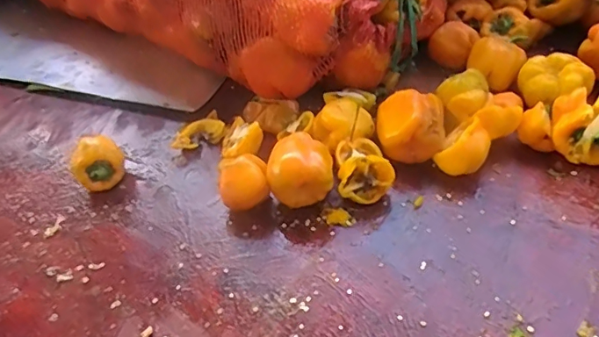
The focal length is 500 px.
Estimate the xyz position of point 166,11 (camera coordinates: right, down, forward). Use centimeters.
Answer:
(-17.9, -21.1, 67.0)

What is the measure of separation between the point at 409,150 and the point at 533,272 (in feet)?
0.579

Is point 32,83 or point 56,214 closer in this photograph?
point 56,214

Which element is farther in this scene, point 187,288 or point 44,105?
point 44,105

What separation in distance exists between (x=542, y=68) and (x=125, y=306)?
20.77 inches

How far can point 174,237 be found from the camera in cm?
52.7

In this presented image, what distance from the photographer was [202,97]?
69.9 centimetres

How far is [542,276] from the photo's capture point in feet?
1.484

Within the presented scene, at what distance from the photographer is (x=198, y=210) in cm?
55.4

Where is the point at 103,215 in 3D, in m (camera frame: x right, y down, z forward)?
(-0.220, 0.053, 0.557)

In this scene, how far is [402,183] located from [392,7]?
21.7cm

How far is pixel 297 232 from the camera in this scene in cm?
51.7

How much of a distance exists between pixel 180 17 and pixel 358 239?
381mm

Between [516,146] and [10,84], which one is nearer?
[516,146]

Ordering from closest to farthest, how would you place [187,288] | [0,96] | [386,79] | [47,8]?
[187,288] < [386,79] < [0,96] < [47,8]

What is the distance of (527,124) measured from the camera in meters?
0.548

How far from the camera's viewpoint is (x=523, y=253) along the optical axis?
0.472m

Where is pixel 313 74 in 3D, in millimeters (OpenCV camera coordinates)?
(18, -118, 622)

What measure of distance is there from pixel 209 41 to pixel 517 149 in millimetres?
393

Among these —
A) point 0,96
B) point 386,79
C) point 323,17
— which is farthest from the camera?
point 0,96

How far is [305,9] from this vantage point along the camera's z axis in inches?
21.91

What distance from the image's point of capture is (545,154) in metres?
0.557

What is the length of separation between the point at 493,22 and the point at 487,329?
0.423 metres
